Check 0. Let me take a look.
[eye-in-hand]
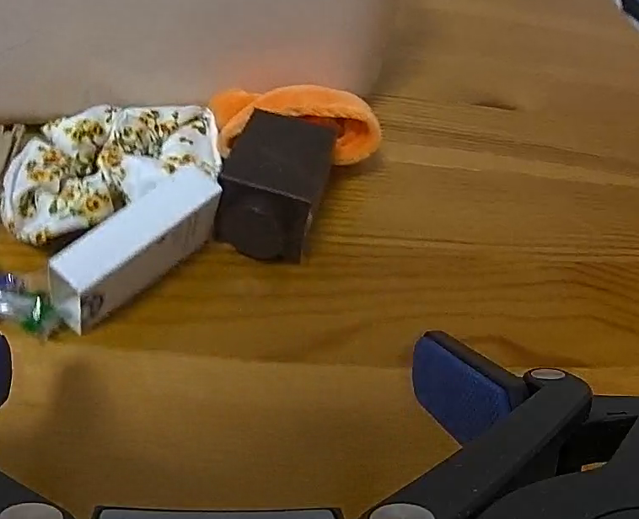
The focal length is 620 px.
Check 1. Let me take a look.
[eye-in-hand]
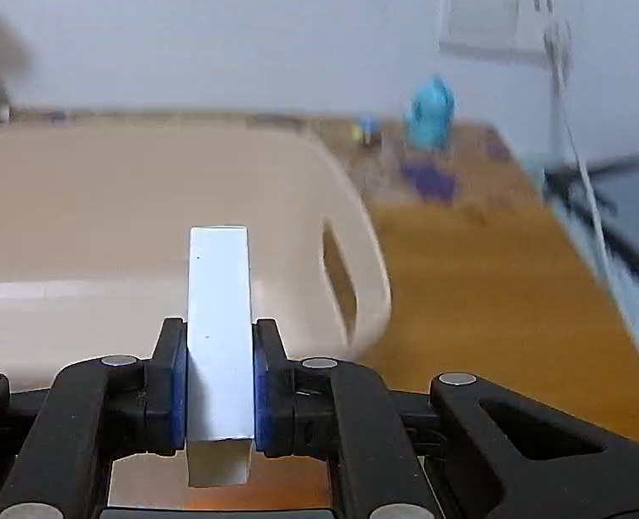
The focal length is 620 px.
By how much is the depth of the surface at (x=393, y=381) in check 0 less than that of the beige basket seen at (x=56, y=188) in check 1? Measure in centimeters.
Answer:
17.0 cm.
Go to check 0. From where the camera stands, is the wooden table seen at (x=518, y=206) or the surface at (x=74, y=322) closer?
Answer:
The surface at (x=74, y=322).
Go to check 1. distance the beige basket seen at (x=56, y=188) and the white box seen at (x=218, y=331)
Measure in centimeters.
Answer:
28.2 cm.
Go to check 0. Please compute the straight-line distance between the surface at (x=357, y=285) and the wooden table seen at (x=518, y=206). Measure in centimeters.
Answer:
8.6 cm.
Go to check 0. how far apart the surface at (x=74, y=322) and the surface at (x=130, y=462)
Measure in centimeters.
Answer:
4.5 cm.
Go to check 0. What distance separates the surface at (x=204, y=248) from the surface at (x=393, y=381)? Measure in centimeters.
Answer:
7.9 cm.
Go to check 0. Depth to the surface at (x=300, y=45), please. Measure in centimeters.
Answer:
22.6 cm.
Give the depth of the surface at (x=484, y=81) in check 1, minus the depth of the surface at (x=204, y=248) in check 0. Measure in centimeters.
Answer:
48.3 cm.
